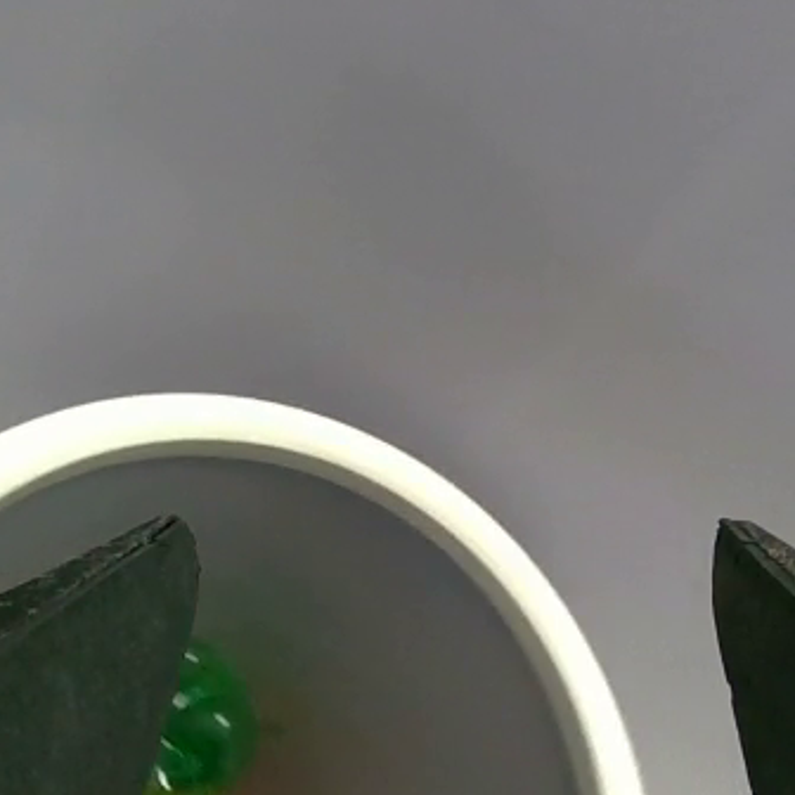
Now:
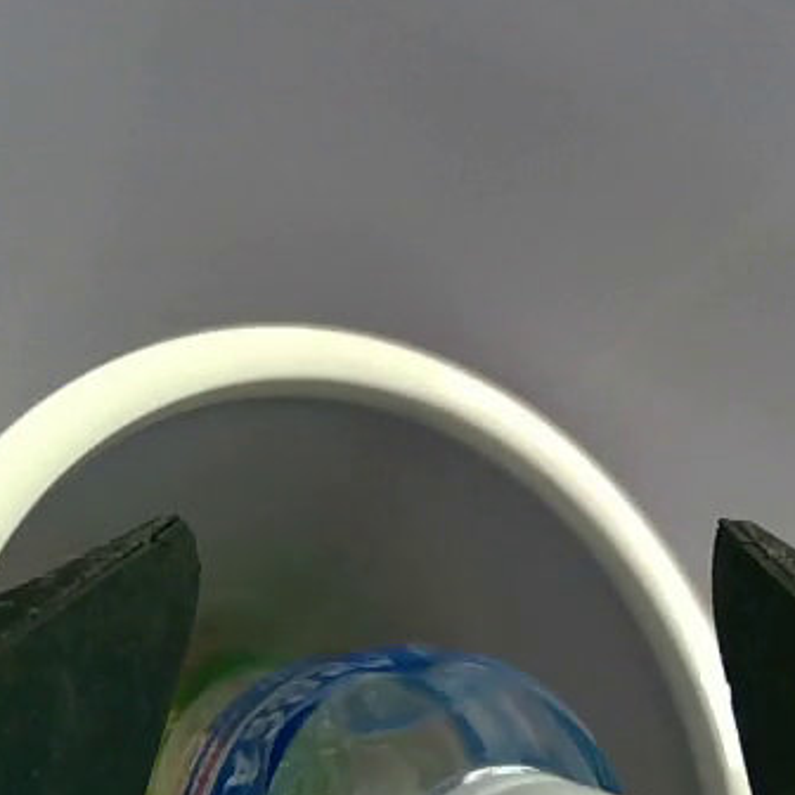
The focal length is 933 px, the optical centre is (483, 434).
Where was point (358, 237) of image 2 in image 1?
[294, 315]
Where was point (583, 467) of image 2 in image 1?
[491, 530]
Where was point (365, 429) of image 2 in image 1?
[287, 488]
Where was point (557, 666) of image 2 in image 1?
[470, 719]
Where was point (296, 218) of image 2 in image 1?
[239, 297]
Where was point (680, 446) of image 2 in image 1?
[601, 515]
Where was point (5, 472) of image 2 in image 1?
out of view
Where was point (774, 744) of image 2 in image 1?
on the gripper
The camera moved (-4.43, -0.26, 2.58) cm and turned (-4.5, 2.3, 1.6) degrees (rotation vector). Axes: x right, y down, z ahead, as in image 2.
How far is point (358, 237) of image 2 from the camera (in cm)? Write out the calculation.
Match in image 1: (294, 315)
Lens distortion: small
Corrected for the turn = (294, 315) rotated by (4.5, -2.3, -1.6) degrees = (248, 244)
Parallax in x = 248 - 358 = -110 px
Pixels from centre = 248 - 483 = -235 px
Depth = (focal length × move right - pixels from centre × move ahead) / parallax = (933 × (-4.43) - (-235) × 2.58) / (-110) = (-4133.19 - (-606.3)) / (-110) = -3526.89 / (-110) = 32.1 cm
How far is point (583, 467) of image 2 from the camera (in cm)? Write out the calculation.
Match in image 1: (491, 530)
Lens distortion: small
Corrected for the turn = (491, 530) rotated by (4.5, -2.3, -1.6) degrees = (455, 457)
Parallax in x = 455 - 583 = -128 px
Pixels from centre = 455 - 483 = -28 px
Depth = (focal length × move right - pixels from centre × move ahead) / parallax = (933 × (-4.43) - (-28) × 2.58) / (-128) = (-4133.19 - (-72.24)) / (-128) = -4060.95 / (-128) = 31.7 cm
